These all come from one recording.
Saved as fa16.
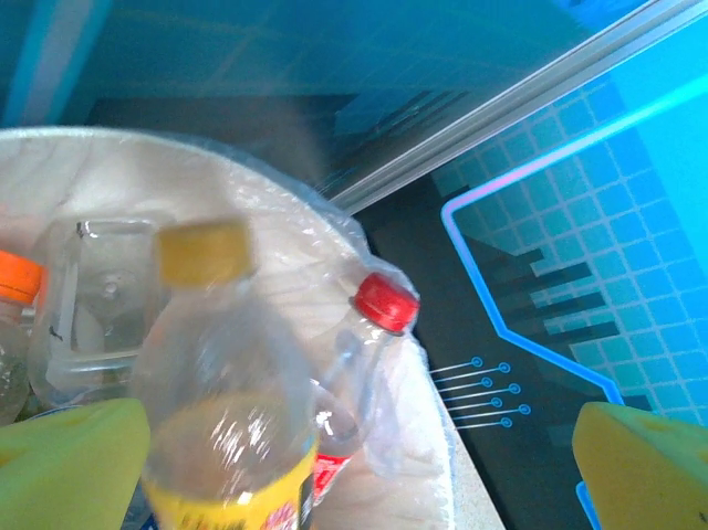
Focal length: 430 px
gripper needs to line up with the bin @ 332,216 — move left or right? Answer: left
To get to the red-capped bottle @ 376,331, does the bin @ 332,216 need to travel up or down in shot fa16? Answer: down
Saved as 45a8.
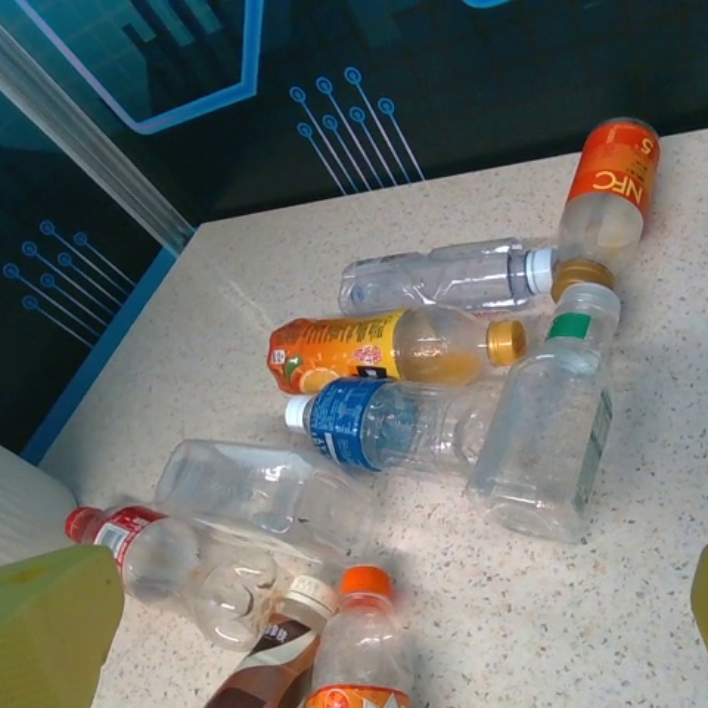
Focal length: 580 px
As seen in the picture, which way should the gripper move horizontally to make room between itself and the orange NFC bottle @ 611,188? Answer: left
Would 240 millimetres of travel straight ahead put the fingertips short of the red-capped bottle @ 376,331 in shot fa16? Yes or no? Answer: No.
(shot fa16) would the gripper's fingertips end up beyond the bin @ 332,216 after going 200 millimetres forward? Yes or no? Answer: Yes.
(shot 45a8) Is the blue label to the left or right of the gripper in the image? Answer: left
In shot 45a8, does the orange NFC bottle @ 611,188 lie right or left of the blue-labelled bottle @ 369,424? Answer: right
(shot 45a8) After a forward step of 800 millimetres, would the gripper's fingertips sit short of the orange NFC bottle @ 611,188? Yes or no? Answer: No.
